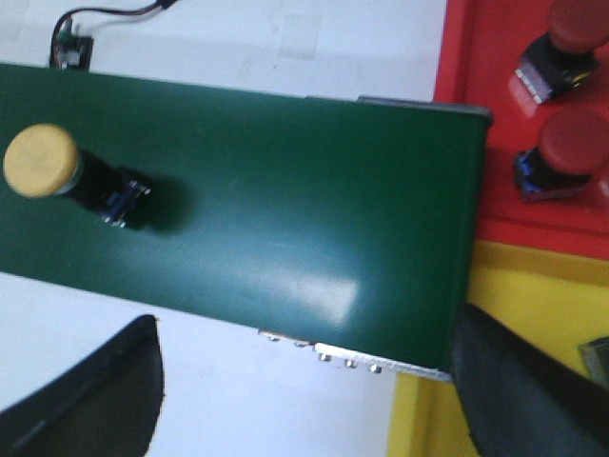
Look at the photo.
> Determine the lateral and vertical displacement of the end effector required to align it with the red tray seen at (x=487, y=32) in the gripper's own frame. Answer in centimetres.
right: 13.7 centimetres, up: 7.6 centimetres
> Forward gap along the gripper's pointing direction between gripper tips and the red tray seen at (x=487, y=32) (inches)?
around 11.4 inches
